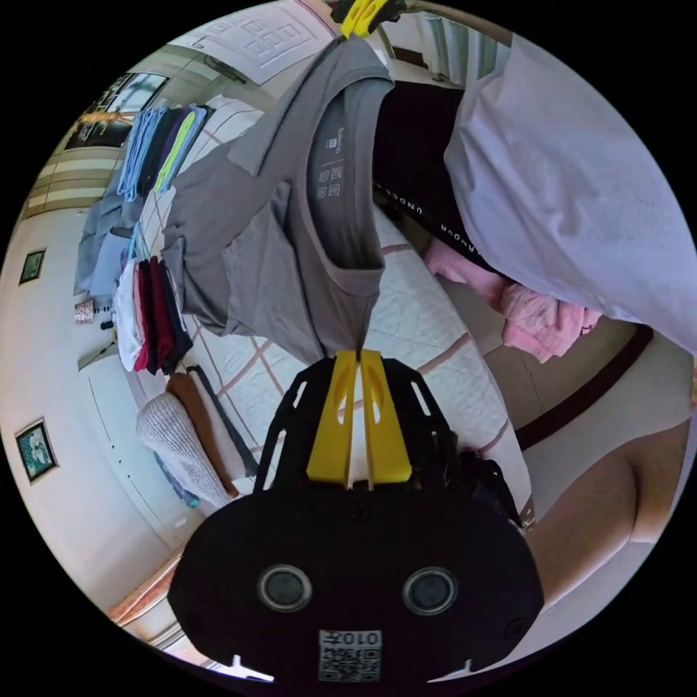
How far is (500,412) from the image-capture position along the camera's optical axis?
11.63 inches

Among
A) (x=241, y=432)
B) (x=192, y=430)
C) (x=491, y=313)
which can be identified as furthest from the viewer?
(x=491, y=313)

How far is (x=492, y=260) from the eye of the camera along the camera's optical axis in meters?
0.245

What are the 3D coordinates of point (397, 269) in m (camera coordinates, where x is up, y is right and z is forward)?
(0.130, 0.071, 0.289)

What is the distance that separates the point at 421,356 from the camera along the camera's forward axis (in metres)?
0.294

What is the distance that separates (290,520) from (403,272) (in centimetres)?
31.7

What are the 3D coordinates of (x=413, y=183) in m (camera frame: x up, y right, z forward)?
(0.295, 0.108, 0.265)

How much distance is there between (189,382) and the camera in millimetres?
453

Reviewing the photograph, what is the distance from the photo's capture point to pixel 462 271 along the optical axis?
1.348ft

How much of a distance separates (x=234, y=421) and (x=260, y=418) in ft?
0.396

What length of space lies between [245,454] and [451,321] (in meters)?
0.609

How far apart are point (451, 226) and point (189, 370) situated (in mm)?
727

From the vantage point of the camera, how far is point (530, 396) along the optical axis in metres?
0.685

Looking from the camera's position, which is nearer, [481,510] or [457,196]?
[481,510]

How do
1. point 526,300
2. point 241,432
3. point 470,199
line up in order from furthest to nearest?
point 241,432 → point 526,300 → point 470,199

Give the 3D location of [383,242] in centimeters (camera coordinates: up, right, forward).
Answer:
(17.8, 5.2, 29.2)

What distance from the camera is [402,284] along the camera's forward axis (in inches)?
11.34

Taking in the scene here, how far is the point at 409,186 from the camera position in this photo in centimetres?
27.3

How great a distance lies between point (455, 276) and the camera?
0.432 metres

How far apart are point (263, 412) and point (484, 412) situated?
462 mm

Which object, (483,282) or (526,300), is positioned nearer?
(526,300)

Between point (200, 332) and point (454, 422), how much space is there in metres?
0.639
